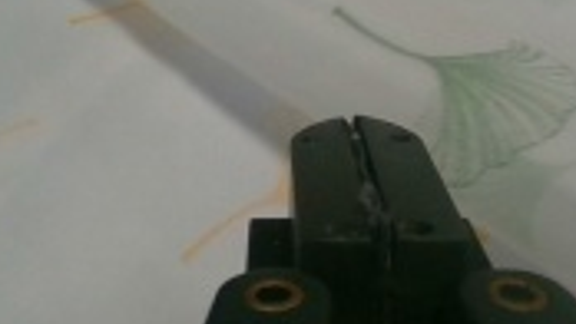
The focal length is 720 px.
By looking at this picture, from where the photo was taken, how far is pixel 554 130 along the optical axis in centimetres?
19.9

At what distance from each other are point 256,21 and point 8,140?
8.6cm

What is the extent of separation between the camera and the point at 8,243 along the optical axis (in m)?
0.200

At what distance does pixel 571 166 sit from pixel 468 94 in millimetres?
35

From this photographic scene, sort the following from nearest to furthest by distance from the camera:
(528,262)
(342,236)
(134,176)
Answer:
(342,236), (528,262), (134,176)

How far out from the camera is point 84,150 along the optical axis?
0.702ft

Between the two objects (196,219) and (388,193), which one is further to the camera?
(196,219)

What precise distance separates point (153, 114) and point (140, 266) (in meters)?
0.050

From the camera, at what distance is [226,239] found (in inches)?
7.59

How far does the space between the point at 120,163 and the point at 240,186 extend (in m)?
0.037

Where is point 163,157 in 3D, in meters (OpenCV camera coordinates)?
(-0.036, -0.002, 0.210)

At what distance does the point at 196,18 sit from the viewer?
237 mm

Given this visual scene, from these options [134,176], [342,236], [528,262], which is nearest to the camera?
[342,236]

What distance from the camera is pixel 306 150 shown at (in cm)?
11.1

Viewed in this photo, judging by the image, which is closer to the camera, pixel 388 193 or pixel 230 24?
pixel 388 193

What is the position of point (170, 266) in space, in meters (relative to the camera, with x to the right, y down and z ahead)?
(-0.031, 0.027, 0.191)

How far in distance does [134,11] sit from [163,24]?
0.013 metres

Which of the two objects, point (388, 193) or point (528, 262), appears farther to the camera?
point (528, 262)

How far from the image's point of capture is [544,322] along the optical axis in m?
0.070

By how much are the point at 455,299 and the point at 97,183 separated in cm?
15.0

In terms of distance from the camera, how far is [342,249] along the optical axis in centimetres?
8.2

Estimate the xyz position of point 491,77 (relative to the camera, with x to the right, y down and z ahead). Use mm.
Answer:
(60, -25, 210)

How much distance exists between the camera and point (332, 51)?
0.223 m
